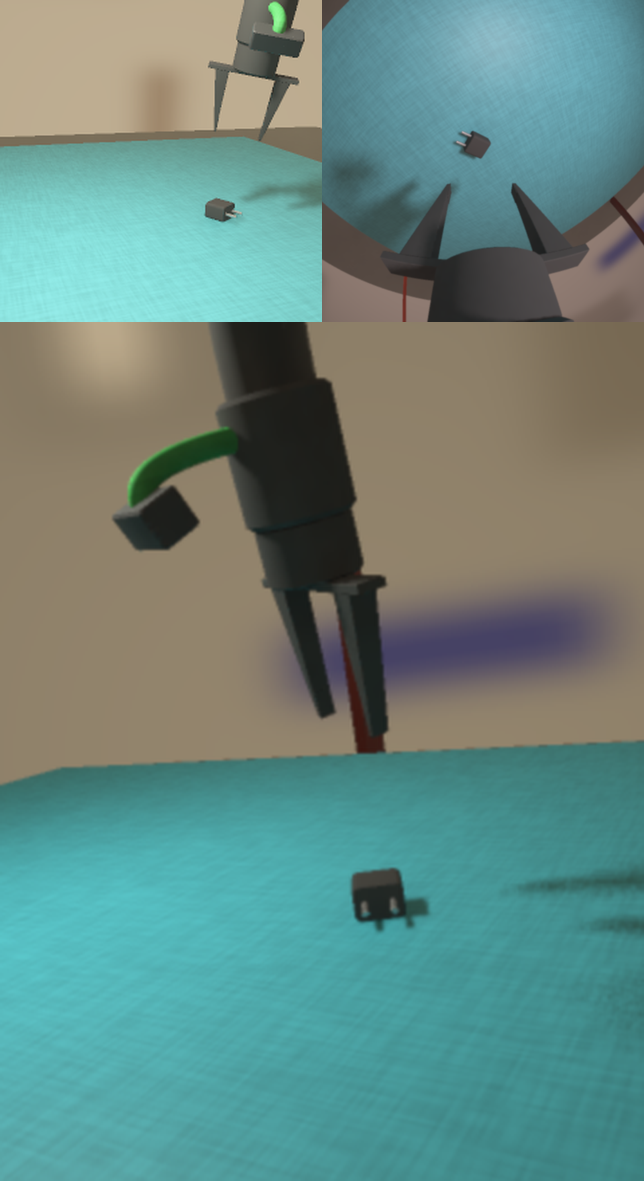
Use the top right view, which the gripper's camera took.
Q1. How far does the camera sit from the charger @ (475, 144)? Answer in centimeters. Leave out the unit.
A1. 25.6

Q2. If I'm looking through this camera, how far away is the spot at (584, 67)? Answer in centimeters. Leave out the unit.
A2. 23.9

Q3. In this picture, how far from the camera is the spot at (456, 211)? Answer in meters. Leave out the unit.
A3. 0.367

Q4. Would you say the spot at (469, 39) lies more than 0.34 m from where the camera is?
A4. No

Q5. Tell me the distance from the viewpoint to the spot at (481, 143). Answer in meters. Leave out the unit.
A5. 0.257

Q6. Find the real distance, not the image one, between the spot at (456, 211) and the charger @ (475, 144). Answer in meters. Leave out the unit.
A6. 0.193

